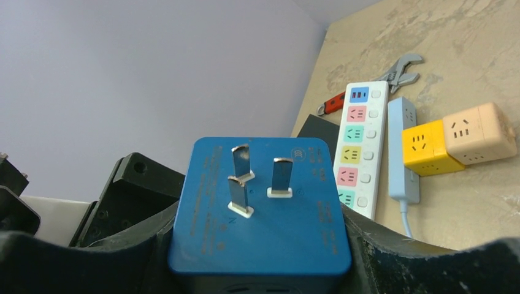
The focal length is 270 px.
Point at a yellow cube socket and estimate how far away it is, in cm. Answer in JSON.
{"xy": [428, 160], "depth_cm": 36.3}
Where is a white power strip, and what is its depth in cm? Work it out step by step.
Pixel: (363, 116)
Edges: (337, 145), (381, 150)
Apparent size = √((381 - 337)² + (150 - 145)²) = 44 px
Actual size ≈ 7.7 cm
Distance from the camera = focal length × actual size / apparent size = 270 × 7.7 / 44 = 47.2 cm
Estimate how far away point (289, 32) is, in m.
0.748
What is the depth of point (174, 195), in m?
0.168
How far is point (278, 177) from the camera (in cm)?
9.5
